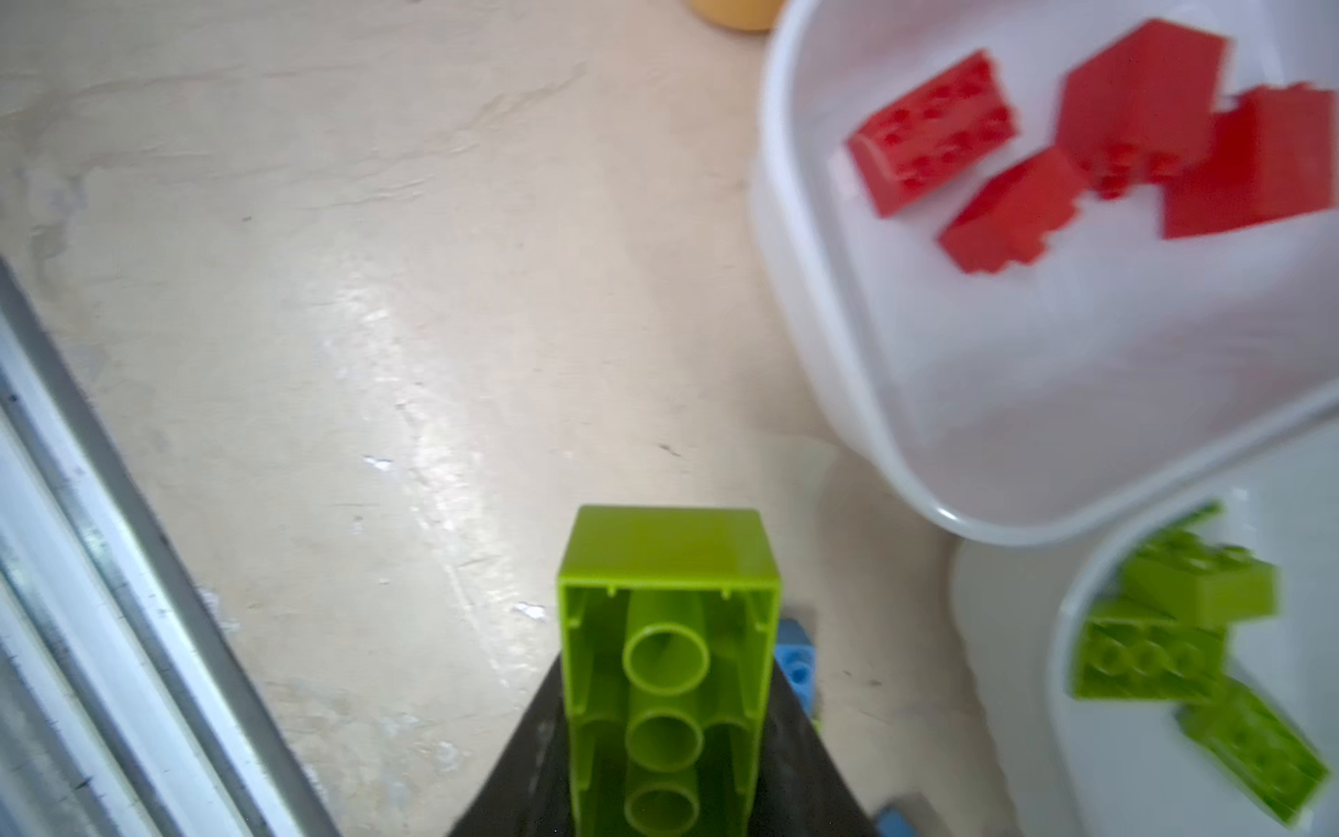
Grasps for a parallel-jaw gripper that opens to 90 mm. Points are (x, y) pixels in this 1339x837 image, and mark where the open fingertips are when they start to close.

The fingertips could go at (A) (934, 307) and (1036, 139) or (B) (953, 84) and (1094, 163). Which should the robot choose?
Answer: A

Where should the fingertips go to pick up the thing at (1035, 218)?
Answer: [[946, 181], [1027, 271]]

